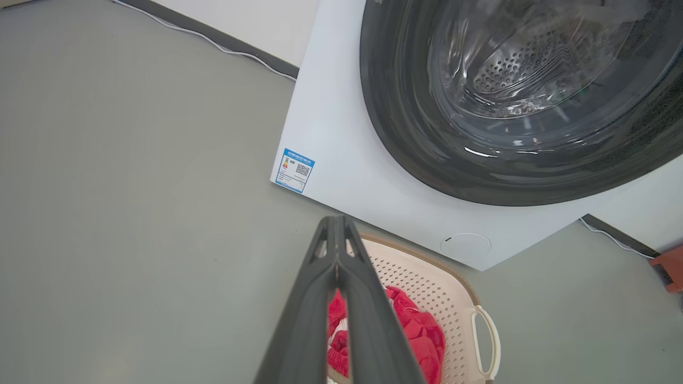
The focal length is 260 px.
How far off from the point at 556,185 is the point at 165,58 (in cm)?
102.7

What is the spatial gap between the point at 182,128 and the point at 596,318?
132.1 cm

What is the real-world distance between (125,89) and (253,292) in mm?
600

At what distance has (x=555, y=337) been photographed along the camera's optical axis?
0.67 metres

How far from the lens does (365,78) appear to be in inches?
15.45

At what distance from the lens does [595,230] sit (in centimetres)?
114.2

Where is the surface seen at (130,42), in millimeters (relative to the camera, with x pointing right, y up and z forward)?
(-624, 483, 743)

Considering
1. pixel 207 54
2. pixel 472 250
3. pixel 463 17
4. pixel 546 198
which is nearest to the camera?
pixel 463 17

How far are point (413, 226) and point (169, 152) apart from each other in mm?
575

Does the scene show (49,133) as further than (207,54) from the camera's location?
No

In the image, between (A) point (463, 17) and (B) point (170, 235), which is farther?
(B) point (170, 235)

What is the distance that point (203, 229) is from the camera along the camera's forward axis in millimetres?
498

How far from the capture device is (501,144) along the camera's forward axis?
17.30 inches

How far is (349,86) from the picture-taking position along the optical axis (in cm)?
42.6

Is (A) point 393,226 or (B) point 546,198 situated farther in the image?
(A) point 393,226

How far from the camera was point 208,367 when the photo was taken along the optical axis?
0.38 m

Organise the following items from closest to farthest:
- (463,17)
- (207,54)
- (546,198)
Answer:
1. (463,17)
2. (546,198)
3. (207,54)

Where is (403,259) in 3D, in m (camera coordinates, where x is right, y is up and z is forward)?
(0.114, -0.101, 0.480)

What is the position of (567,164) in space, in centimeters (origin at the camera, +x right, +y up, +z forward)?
(36.2, 6.5, 40.7)

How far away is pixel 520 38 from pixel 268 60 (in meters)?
0.88

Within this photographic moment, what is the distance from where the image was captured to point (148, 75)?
684 mm

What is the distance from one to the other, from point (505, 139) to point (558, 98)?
0.09 metres

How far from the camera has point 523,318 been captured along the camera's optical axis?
66.9cm
